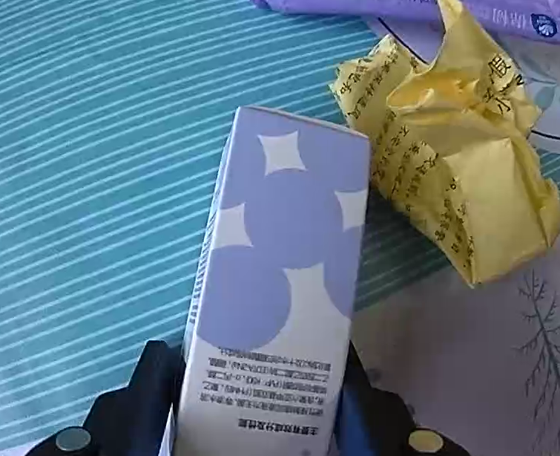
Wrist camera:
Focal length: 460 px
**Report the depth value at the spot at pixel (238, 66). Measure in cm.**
Approx. 14.8cm

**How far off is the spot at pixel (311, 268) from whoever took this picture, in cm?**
Approx. 10.0cm

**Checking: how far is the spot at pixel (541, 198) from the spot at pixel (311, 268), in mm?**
Approx. 71mm

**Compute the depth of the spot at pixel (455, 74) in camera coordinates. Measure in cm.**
Approx. 10.3cm

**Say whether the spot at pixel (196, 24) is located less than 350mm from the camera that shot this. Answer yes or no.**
Yes

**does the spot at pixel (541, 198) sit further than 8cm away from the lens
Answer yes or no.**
Yes

